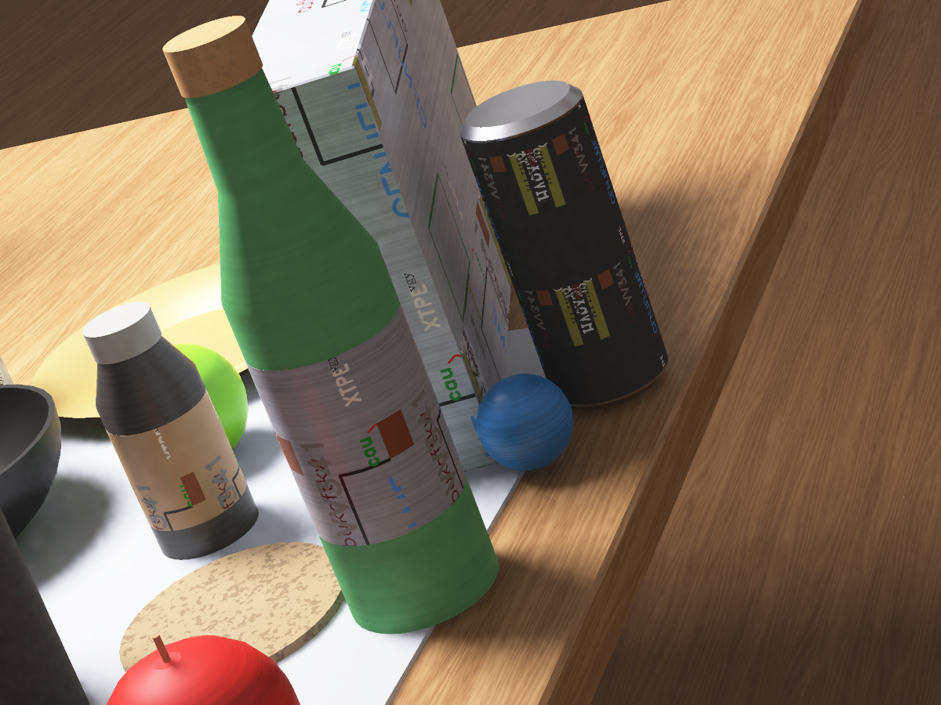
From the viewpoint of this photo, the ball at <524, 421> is 82cm away.
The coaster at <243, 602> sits 82cm from the camera.
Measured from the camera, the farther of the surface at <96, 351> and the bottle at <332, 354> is the surface at <96, 351>.
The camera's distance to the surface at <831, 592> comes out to 187cm.
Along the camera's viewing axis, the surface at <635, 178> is 111cm out.
